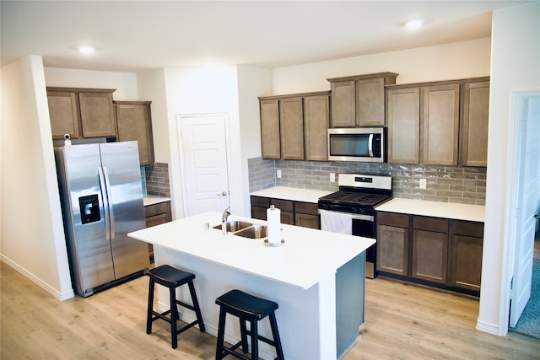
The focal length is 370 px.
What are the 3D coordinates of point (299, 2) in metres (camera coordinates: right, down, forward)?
(0.20, -1.23, 2.59)

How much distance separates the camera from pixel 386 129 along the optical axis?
4441mm

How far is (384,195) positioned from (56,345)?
386 centimetres

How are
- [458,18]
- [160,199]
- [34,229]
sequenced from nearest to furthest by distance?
[458,18]
[34,229]
[160,199]

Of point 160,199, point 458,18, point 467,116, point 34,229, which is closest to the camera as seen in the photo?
point 458,18

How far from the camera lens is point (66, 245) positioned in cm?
430

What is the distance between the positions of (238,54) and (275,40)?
0.74 meters

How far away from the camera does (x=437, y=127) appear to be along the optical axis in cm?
405

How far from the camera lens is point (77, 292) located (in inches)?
172

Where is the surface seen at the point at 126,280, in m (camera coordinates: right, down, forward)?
(-1.81, 1.26, 4.70)

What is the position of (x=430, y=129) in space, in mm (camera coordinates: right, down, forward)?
(1761, -555, 4102)

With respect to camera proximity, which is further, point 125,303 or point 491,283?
point 125,303

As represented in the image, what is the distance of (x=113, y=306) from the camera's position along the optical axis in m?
4.05

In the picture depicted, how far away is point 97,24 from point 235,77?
2.40m

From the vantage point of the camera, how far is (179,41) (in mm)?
3611

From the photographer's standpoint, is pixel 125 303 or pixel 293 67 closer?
pixel 125 303

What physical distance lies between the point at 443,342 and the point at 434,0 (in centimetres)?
267

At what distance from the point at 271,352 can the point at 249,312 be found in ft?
1.98

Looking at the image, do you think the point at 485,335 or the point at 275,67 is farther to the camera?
the point at 275,67

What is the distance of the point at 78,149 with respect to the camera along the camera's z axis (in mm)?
4117

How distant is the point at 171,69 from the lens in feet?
16.8

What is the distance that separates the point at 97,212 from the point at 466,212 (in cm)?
406

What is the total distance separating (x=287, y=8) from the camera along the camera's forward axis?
271 centimetres
